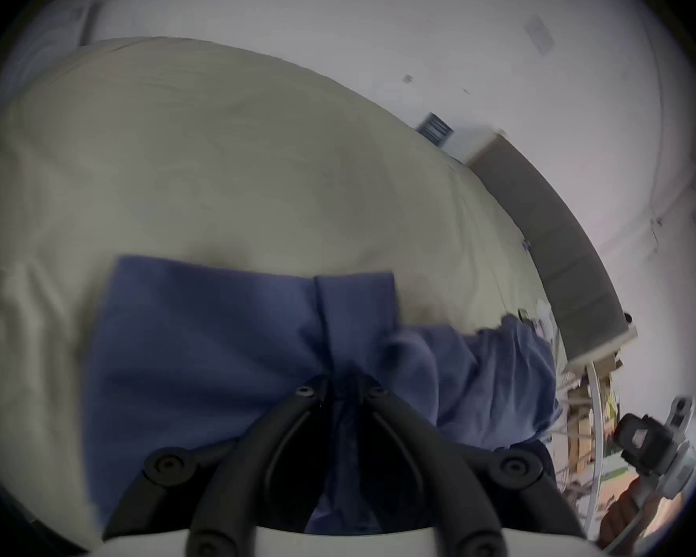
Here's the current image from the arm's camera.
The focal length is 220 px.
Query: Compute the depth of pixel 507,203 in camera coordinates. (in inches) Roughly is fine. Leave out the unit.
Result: 33
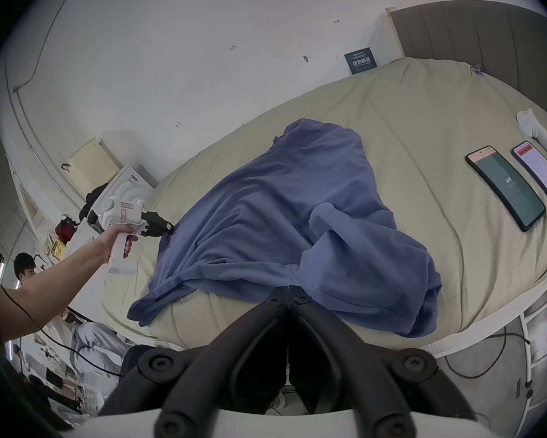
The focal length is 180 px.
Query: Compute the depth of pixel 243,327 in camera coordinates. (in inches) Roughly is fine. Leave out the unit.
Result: 3
